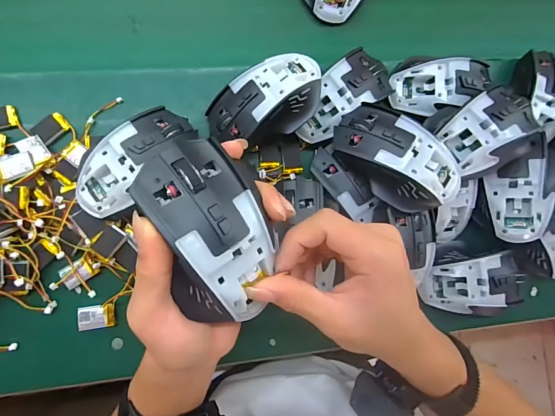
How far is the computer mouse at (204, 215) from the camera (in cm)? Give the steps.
Endpoints: (174, 135), (251, 319)
Actual size ≈ 11.3 cm
Size in pixels = √((251 - 174)² + (319 - 135)²) = 199 px
Focal length ≈ 350 px
Distance = focal length · actual size / size in pixels = 350 · 11.3 / 199 = 19.9 cm
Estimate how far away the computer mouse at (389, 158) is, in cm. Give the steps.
Endpoints: (352, 111), (444, 204)
Actual size ≈ 11.6 cm
Size in pixels = √((444 - 352)² + (204 - 111)²) = 131 px
Distance = focal length · actual size / size in pixels = 350 · 11.6 / 131 = 31.0 cm
